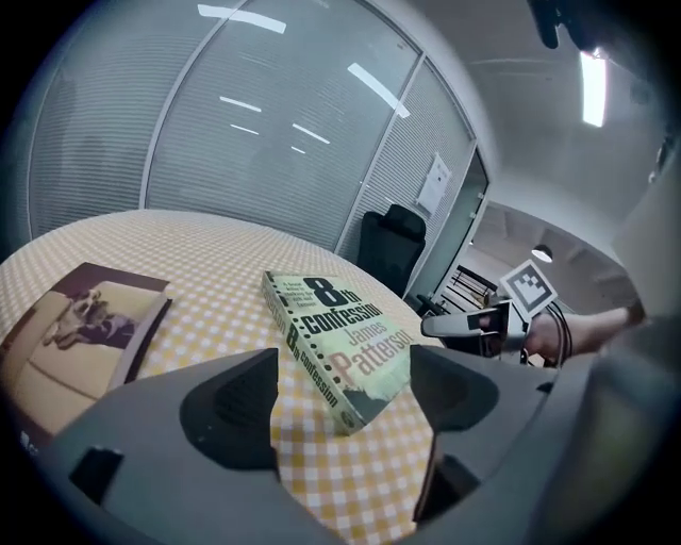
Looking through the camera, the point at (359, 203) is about 0.94 metres away.
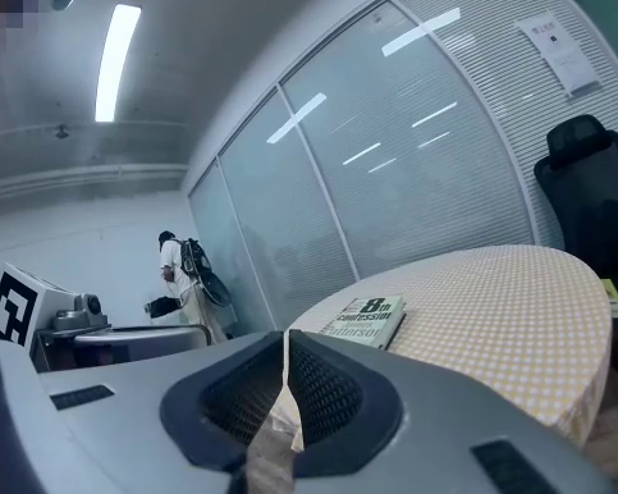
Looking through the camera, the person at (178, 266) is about 1.86 metres away.
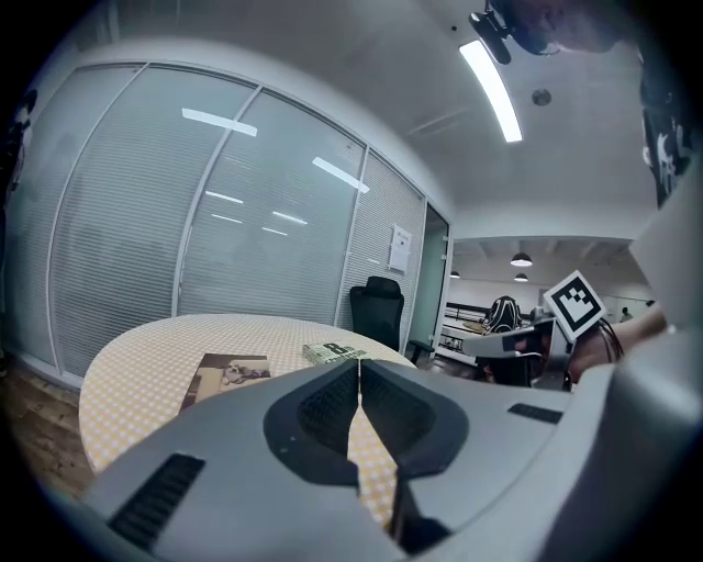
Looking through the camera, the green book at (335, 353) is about 0.50 metres away.
